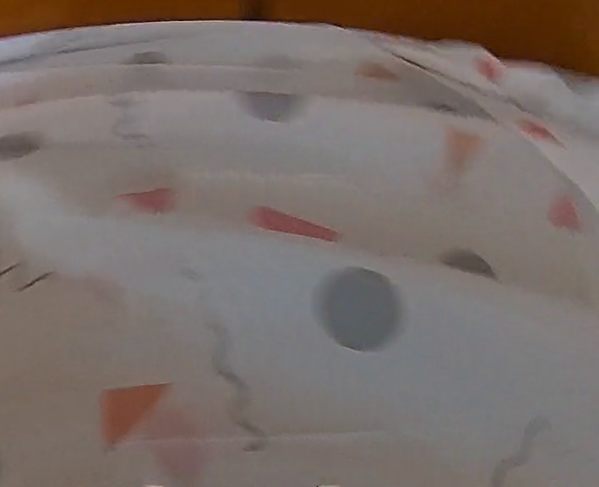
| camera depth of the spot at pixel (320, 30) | 34 cm |
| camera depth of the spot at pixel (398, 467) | 17 cm |
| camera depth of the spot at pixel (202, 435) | 17 cm |
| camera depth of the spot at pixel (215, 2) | 33 cm |
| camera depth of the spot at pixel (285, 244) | 20 cm |
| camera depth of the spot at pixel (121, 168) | 24 cm |
